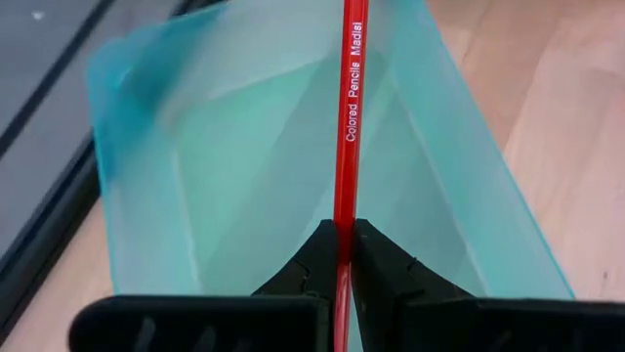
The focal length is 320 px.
**Question:** What is the depth value of pixel (154, 90)? Use a full sentence.
**Answer:** The z-distance from the camera to pixel (154, 90) is 22.5 cm.

**Question:** What depth would a depth sensor at the camera report for pixel (185, 152)? Use a full sentence.
**Answer:** The distance between the camera and pixel (185, 152) comes out to 23.2 cm.

**Question:** how much farther is pixel (86, 192) compared to pixel (133, 278)
Use a full sentence.
**Answer:** Along the optical axis, pixel (86, 192) is offset behind pixel (133, 278) by 3.0 cm.

